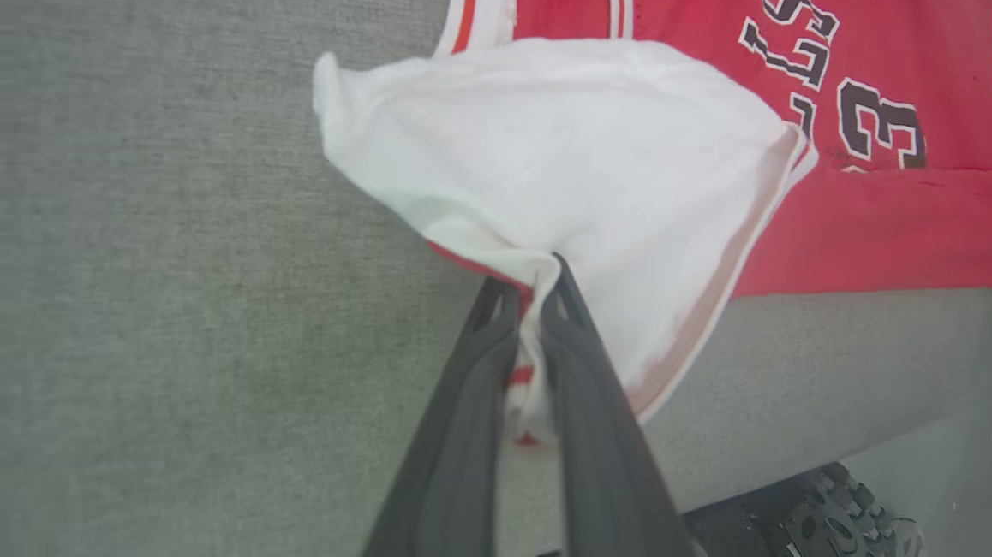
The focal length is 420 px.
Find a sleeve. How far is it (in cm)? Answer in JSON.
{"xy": [915, 228], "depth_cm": 23.2}
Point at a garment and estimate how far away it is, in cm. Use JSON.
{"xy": [846, 25], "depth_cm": 23.4}
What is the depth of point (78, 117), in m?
0.113
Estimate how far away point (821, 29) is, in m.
0.226
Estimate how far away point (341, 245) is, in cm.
13.5
